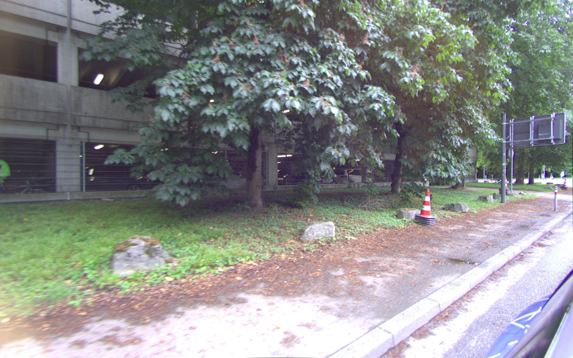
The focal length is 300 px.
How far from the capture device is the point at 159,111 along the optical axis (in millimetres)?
4243

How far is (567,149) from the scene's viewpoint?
82.9ft

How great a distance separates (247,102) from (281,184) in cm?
1005

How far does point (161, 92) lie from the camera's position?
4.15 m

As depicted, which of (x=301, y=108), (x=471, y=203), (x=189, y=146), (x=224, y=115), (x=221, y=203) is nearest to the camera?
(x=301, y=108)

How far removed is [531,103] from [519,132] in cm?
739

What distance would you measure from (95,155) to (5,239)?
13.2 m

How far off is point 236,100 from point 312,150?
8.02ft

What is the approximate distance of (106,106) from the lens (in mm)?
9678

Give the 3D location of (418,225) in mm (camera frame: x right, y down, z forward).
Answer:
(3531, 1237, 7702)

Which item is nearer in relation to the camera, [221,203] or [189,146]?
[189,146]

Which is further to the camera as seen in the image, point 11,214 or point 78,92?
point 78,92

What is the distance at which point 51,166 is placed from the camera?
8911mm

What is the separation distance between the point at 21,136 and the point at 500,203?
17.8 meters

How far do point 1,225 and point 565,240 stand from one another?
450 inches

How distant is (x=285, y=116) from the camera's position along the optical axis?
4042mm

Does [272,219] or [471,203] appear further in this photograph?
[471,203]

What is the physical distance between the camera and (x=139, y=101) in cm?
577

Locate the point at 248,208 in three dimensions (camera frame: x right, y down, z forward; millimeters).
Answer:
(-889, 827, 7725)

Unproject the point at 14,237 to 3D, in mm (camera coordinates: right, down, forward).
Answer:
(-4093, 908, 4527)

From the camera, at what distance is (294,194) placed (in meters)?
9.09

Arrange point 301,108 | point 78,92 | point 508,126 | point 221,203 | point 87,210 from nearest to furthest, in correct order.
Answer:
point 301,108, point 87,210, point 221,203, point 78,92, point 508,126

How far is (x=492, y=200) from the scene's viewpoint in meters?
13.4
